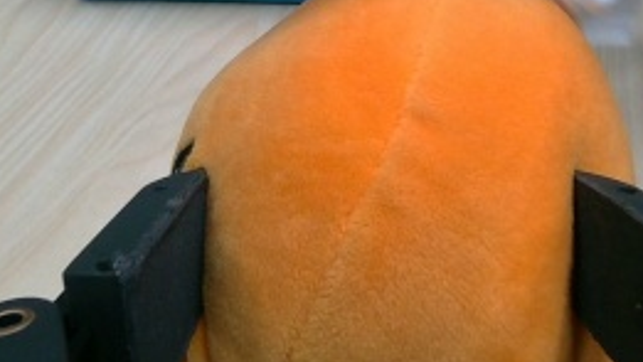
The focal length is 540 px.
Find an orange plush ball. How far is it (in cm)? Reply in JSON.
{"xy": [392, 131], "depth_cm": 8.0}
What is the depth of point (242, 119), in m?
0.092
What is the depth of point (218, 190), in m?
0.091
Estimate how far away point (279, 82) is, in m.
0.090
